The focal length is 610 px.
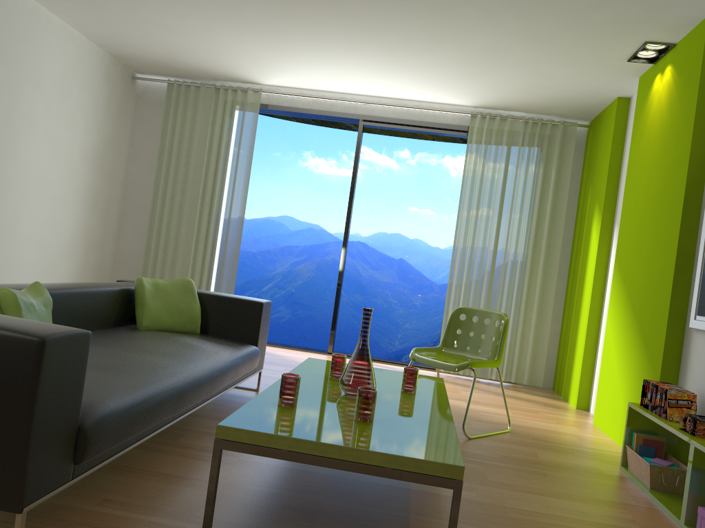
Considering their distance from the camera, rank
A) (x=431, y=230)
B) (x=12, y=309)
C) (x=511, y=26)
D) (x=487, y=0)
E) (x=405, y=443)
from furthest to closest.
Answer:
(x=431, y=230), (x=511, y=26), (x=487, y=0), (x=12, y=309), (x=405, y=443)

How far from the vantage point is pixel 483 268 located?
5.97 meters

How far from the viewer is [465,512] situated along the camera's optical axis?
2455 millimetres

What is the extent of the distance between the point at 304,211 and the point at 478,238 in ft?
22.4

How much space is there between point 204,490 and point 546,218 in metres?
4.52

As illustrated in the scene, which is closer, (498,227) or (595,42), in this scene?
(595,42)

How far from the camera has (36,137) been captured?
497 cm

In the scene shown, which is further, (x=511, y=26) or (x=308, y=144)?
(x=308, y=144)

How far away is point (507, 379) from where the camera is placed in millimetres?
5896

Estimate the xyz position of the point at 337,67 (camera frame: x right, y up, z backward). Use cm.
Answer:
(-14, 172, -533)

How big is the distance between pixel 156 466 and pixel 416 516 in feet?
3.51

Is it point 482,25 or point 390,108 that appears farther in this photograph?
point 390,108

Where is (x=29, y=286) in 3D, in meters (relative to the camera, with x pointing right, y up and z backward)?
(-1.41, -0.10, -2.67)

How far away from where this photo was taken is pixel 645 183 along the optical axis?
4168mm

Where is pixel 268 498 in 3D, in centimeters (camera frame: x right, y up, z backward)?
(-32, -89, -232)

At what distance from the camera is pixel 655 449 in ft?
10.8

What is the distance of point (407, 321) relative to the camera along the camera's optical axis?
12.3 m

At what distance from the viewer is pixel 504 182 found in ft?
19.5

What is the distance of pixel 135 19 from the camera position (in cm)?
484

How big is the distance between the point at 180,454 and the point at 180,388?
34cm

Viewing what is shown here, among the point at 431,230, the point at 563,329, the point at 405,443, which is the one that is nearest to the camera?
the point at 405,443

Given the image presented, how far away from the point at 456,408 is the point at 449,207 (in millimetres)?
8168

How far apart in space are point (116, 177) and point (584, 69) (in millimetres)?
4551
